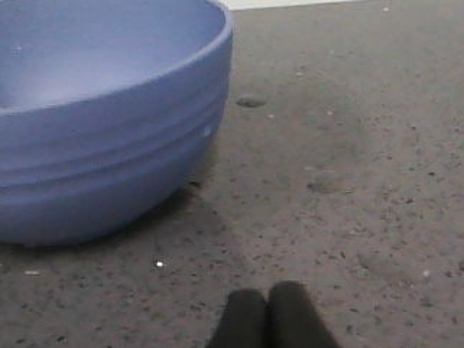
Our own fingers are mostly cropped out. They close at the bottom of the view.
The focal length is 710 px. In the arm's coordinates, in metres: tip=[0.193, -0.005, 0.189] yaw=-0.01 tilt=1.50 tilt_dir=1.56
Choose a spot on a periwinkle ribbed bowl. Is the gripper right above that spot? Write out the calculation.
Periwinkle ribbed bowl: at (35, 111)
Going straight down, the gripper lands: below the image
Error right in the image: about -0.066 m
Error up in the image: about 0.099 m
Image right, in the arm's axes = (cos(yaw), sin(yaw)) = (cos(-0.01), sin(-0.01)) = (1.000, -0.010)
Image up, in the arm's axes = (-sin(yaw), cos(yaw)) = (0.010, 1.000)
Move = error right * image right + error up * image up = -0.066 * (1.000, -0.010) + 0.099 * (0.010, 1.000) = (-0.065, 0.100) m
Target = tip + move = (0.193, -0.005) + (-0.065, 0.100) = (0.128, 0.095) m
Distance to move = sqrt((-0.065)^2 + 0.100^2) = 0.119 m
Lined up (within 0.02 m)? 0.119 >= 0.02, so no
